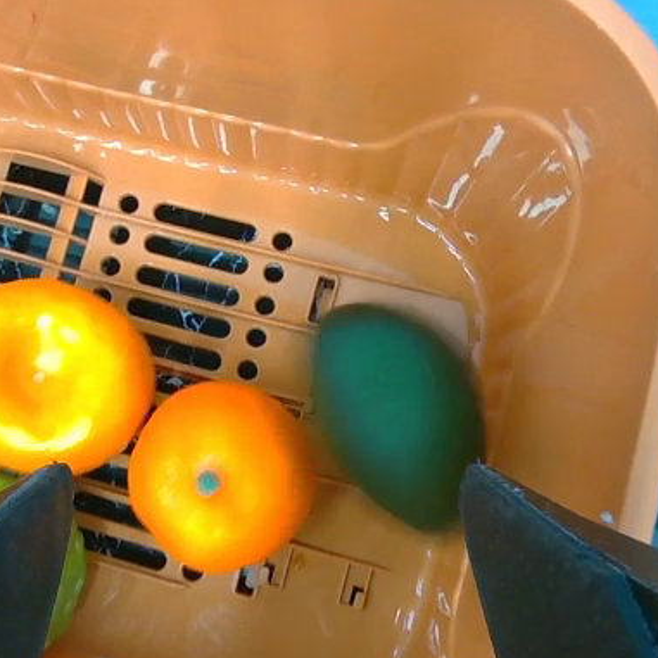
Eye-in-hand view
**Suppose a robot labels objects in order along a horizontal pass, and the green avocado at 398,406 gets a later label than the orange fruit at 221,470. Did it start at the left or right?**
Left.

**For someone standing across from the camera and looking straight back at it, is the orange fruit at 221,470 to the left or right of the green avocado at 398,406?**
Right.

